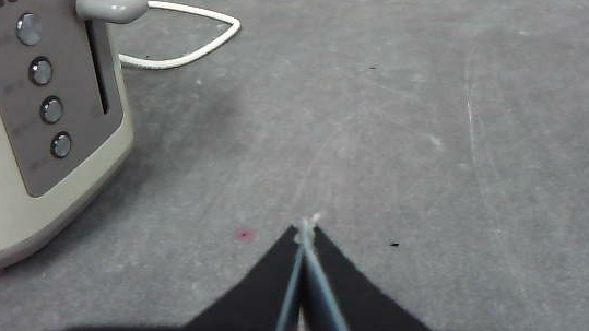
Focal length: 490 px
Question: Along the approach direction, how far is the grey button at pixel (27,28) past the fingertips (mm)? Digits only.
Answer: 106

Question: How far is it, along the gripper's heading, from the fingertips to the toaster at pixel (45,132) (mm)? Digits only.
Answer: 109

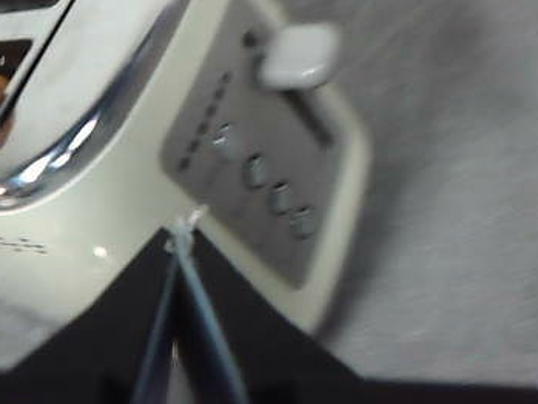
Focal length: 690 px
Question: Along the approach direction, how far is the toaster at pixel (167,93) past the fingertips (mm)? Digits only.
Answer: 102

Question: How far is it, along the gripper's heading, from the fingertips to the grey lever button at pixel (299,57) (mm)? Digits only.
Answer: 130

